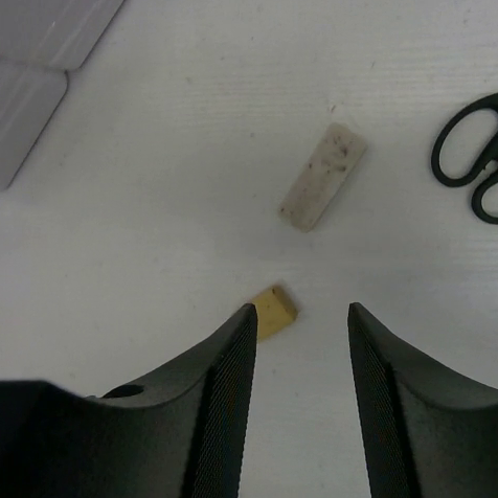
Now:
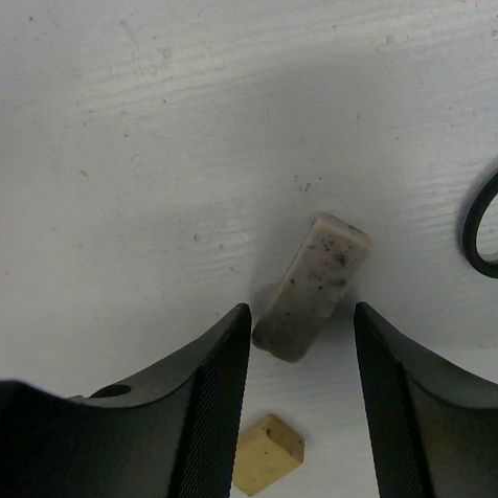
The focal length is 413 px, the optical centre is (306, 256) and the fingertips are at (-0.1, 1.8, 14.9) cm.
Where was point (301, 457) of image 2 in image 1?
[294, 317]
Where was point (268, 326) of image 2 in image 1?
[289, 198]
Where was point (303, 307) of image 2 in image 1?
[316, 186]
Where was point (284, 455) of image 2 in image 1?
[281, 310]
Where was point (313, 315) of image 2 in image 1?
[322, 193]
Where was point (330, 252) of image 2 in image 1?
[337, 145]
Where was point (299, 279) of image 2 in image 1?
[315, 164]
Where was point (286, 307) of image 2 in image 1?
[303, 184]
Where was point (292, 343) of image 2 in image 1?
[305, 214]
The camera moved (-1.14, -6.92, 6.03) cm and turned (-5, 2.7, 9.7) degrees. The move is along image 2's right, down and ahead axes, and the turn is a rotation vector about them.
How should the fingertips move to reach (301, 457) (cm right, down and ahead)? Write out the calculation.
Match in image 1: (294, 317)
Lens distortion: small
Corrected for the turn = (294, 317) rotated by (5, -2.7, -9.7) degrees = (282, 284)
Shift in y = 284 - 457 = -173 px
Pixels from centre = 284 - 256 = 28 px
Depth = (focal length * move down - pixels from centre * move ahead) / shift = (413 * (-6.92) - 28 * 6.03) / (-173) = (-2857.96 - 168.84) / (-173) = -3026.8 / (-173) = 17.5 cm
Right of the camera = (x - centre x) * depth / focal length = (301 - 306) * 17.5 / 413 = -0.2 cm
Down from the camera = (y - centre y) * depth / focal length = (457 - 256) * 17.5 / 413 = 8.5 cm
Offset = (right, down, depth) - fingertips = (-0.2, 8.5, 17.5) - (-0.1, 1.8, 14.9) = (-0.1, 6.7, 2.6) cm
Between the fingers? no
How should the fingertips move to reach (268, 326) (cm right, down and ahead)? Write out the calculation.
Match in image 1: (289, 198)
Lens distortion: small
Corrected for the turn = (289, 198) rotated by (5, -2.7, -9.7) degrees = (256, 166)
Shift in y = 166 - 326 = -160 px
Pixels from centre = 166 - 256 = -90 px
Depth = (focal length * move down - pixels from centre * move ahead) / shift = (413 * (-6.92) - (-90) * 6.03) / (-160) = (-2857.96 - (-542.7)) / (-160) = -2315.26 / (-160) = 14.5 cm
Right of the camera = (x - centre x) * depth / focal length = (268 - 306) * 14.5 / 413 = -1.3 cm
Down from the camera = (y - centre y) * depth / focal length = (326 - 256) * 14.5 / 413 = 2.5 cm
Offset = (right, down, depth) - fingertips = (-1.3, 2.5, 14.5) - (-0.1, 1.8, 14.9) = (-1.2, 0.7, -0.4) cm
Between the fingers? yes
